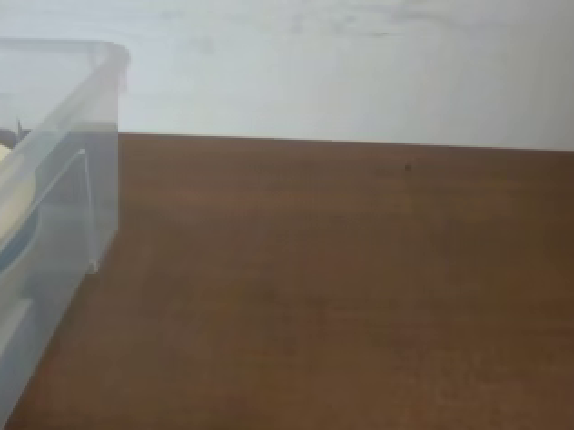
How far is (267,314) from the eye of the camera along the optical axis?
375mm

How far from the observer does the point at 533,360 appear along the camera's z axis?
1.154 ft

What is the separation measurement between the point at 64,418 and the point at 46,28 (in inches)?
16.19

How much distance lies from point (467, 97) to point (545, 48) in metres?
0.08

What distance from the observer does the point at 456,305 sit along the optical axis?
392 mm

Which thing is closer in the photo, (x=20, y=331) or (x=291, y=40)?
(x=20, y=331)

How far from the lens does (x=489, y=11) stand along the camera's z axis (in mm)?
555

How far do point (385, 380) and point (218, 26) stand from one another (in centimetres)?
37.9

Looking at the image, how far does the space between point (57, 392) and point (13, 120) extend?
0.715 feet

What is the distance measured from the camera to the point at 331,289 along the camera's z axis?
40.1 centimetres

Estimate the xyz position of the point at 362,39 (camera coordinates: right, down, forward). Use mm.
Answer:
(72, -170, 569)

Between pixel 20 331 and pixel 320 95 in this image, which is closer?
pixel 20 331

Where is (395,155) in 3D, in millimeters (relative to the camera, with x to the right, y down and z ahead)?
(108, -61, 597)

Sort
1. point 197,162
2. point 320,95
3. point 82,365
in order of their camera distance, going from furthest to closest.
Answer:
point 320,95 > point 197,162 > point 82,365

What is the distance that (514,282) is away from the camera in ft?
1.37

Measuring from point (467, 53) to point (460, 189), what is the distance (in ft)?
0.46

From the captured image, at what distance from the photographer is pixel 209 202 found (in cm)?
49.5

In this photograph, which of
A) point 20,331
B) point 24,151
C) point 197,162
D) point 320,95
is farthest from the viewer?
point 320,95

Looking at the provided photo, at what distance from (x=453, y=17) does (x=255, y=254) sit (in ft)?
1.01

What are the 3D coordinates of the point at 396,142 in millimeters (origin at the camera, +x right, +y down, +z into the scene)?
(115, -77, 624)

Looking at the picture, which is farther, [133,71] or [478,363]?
[133,71]

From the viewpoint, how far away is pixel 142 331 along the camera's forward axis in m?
0.36

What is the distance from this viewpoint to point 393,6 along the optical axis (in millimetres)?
553
